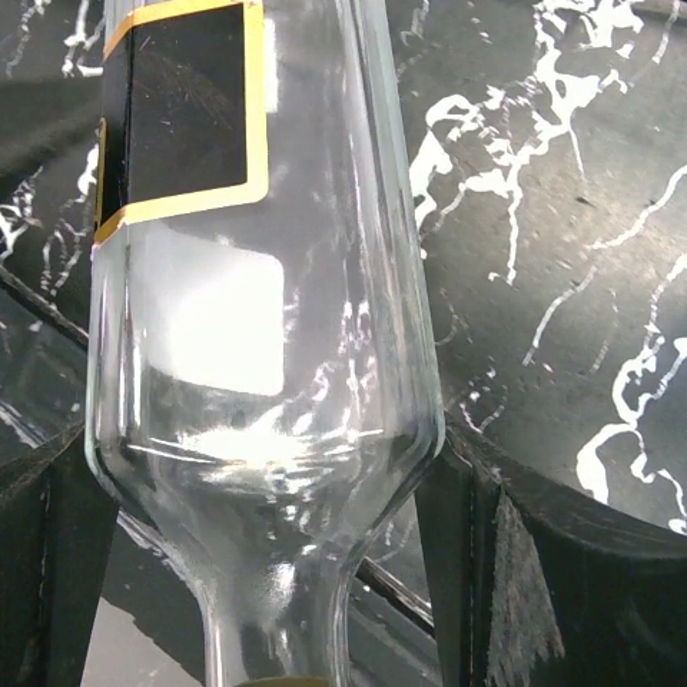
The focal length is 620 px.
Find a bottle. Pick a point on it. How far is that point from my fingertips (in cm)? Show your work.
Where the fingertips would meet: pixel (274, 423), depth: about 14.9 cm
Bottle: pixel (266, 430), depth: about 10.7 cm
Forward = object depth - fingertip depth = 10.7 - 14.9 = -4.2 cm
Right of the fingertips: about 0.1 cm
Down from the fingertips: about -0.4 cm
Distance = sqrt(forward^2 + right^2 + down^2) = sqrt((-4.2)^2 + 0.1^2 + (-0.4)^2) = 4.2 cm
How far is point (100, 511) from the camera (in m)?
0.127
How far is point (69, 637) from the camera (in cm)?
11.0
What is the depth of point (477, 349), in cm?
29.9
